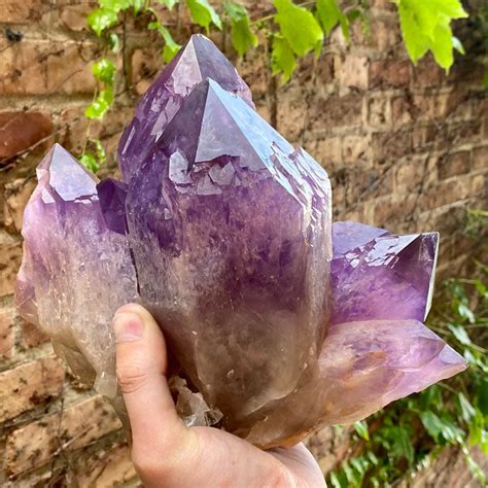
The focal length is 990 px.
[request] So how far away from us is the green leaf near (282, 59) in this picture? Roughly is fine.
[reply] 112cm
